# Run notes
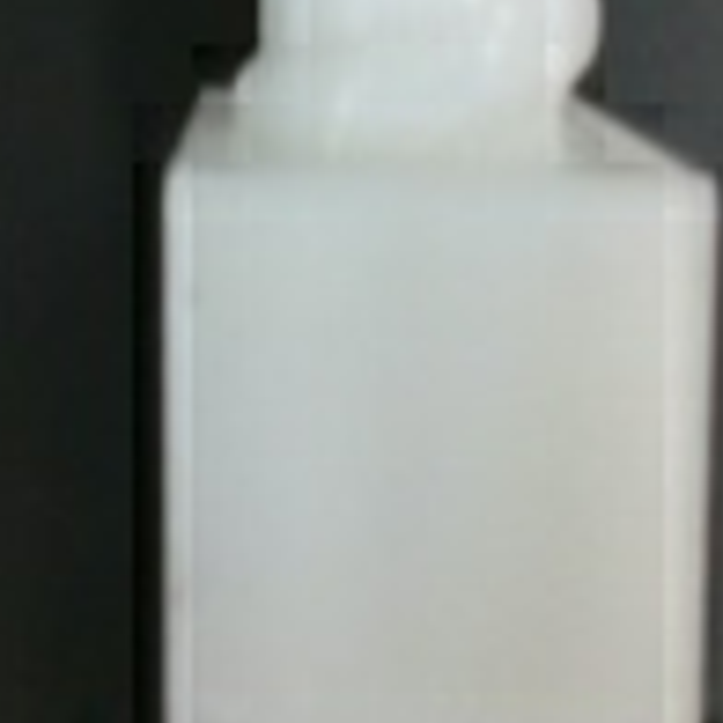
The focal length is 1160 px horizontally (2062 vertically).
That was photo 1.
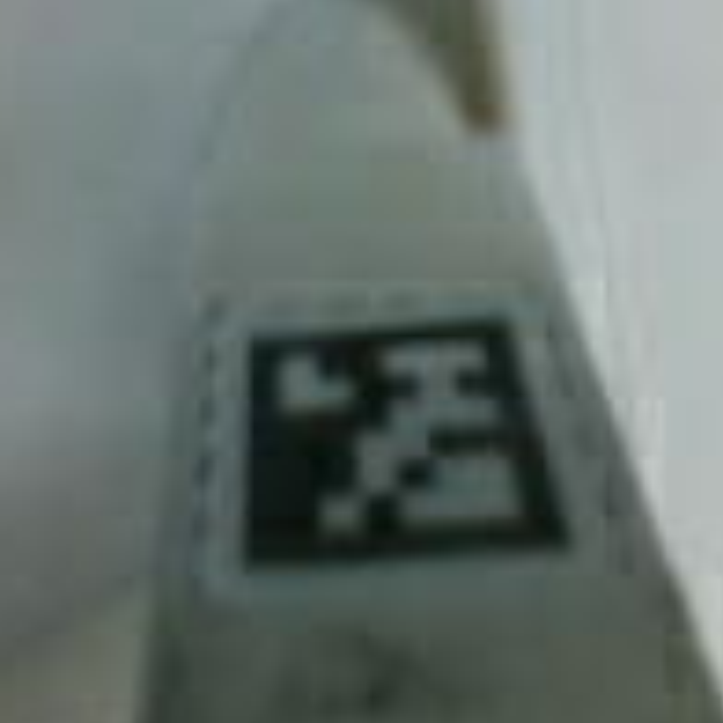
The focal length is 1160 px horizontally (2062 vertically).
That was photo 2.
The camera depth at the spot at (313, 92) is 11.8cm.
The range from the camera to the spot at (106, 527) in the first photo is 10.6cm.
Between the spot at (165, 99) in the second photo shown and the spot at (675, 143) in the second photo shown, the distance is 5.9cm.
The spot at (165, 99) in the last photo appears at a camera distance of 13.7cm.
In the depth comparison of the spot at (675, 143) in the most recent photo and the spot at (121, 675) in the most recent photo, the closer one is the spot at (675, 143) in the most recent photo.
